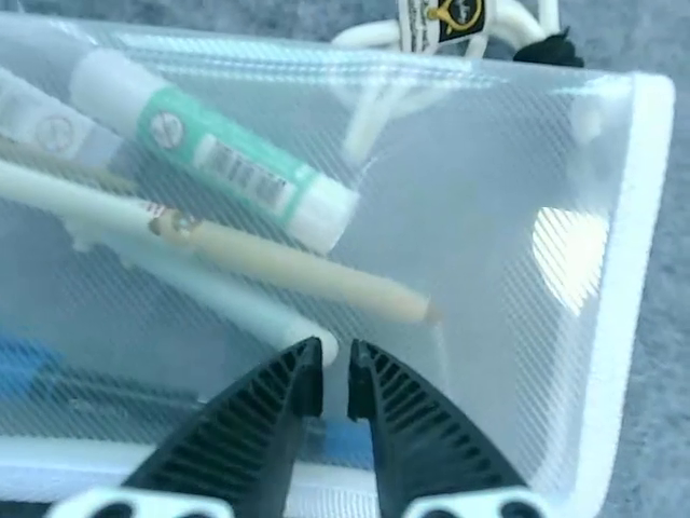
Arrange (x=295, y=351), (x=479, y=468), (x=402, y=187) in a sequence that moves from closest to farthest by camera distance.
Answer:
(x=479, y=468), (x=295, y=351), (x=402, y=187)

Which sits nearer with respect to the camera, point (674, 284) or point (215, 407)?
point (215, 407)

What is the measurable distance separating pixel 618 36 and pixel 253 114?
11.9cm

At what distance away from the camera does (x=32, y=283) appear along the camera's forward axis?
0.140 meters

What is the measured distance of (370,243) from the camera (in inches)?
5.76

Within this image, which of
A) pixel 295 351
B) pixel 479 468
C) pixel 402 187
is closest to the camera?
pixel 479 468

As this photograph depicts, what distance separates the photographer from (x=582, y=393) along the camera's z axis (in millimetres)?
141

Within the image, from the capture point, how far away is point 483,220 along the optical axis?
0.492 ft

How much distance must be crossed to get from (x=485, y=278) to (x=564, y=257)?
25 millimetres

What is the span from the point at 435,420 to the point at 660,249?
9.4 cm

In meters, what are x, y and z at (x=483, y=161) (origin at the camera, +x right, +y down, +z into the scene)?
(0.039, -0.030, 0.151)

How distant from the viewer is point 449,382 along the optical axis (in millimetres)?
144

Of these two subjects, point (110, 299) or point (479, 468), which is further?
point (110, 299)

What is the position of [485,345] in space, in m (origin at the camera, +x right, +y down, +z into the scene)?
(0.038, 0.026, 0.145)

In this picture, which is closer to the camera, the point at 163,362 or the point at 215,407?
the point at 215,407

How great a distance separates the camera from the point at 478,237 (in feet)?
0.489

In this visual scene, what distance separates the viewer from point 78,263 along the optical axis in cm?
14.1

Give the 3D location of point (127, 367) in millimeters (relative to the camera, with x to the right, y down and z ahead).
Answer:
(-66, 31, 140)

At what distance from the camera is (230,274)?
5.46 inches

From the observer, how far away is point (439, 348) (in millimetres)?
144

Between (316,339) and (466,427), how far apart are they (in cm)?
4.9

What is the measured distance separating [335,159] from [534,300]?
74 millimetres

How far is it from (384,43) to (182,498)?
0.133 m
